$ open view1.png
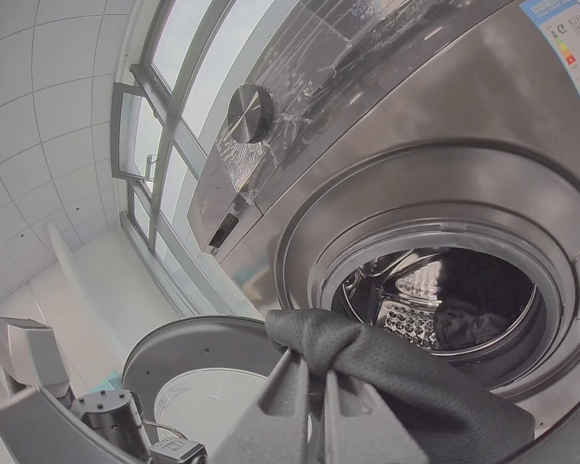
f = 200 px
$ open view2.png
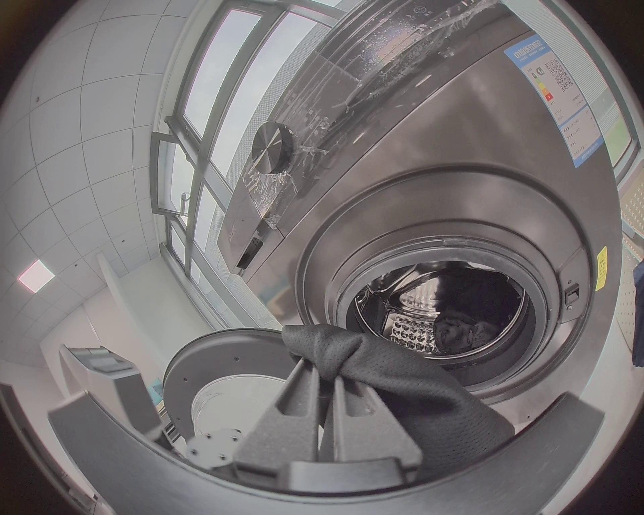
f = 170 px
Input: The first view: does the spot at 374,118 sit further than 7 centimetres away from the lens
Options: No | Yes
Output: Yes
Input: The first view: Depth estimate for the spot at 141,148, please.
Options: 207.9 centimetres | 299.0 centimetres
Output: 207.9 centimetres
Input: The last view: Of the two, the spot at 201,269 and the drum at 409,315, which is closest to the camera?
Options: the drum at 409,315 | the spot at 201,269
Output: the drum at 409,315
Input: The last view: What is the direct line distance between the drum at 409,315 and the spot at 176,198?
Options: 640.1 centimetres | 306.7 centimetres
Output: 306.7 centimetres
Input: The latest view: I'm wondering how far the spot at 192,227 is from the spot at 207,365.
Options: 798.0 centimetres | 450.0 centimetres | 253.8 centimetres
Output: 253.8 centimetres
